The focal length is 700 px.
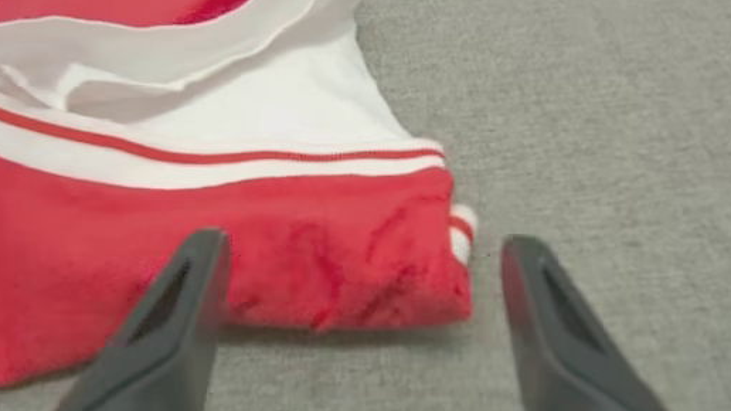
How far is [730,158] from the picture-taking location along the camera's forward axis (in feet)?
0.582

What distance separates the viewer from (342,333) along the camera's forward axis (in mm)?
149

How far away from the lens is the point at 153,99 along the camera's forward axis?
19.4 centimetres

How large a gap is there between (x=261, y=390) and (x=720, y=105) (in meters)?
0.146

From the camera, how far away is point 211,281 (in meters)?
0.094

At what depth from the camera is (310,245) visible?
0.459 ft

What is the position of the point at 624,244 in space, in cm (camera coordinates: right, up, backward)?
(6.0, -0.9, -15.9)

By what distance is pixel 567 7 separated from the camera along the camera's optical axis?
243mm

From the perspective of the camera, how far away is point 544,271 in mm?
99

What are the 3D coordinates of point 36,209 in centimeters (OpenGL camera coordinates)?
(-7.8, -0.1, -16.5)

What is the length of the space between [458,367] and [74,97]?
0.411 feet

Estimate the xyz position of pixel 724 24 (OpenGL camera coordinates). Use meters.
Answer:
(0.117, 0.059, -0.225)

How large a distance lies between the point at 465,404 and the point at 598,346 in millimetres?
54

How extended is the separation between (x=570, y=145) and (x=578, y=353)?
4.39 inches

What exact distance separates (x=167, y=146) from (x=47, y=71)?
0.045 m

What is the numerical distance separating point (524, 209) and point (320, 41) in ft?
0.279

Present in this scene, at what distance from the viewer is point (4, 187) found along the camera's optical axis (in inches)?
6.82

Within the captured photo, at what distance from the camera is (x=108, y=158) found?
0.176 metres
